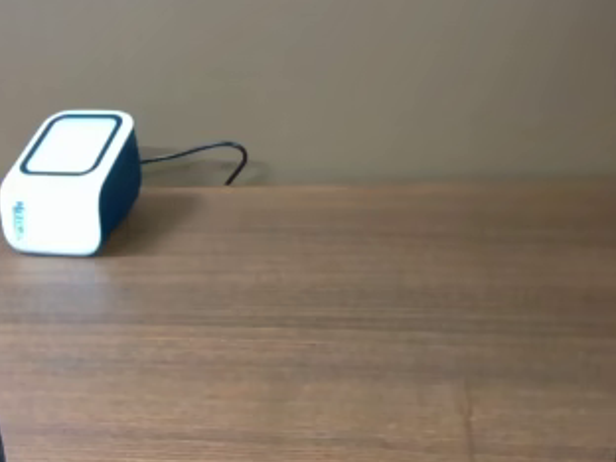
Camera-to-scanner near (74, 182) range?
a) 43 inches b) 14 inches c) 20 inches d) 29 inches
c
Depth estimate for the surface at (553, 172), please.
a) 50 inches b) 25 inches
b
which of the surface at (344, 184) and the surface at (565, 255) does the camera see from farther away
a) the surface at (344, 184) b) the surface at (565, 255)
a
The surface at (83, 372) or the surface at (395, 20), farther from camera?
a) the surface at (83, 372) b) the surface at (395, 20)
b
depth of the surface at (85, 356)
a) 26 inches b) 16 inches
b
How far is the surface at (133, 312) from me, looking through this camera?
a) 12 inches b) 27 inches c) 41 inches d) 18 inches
d
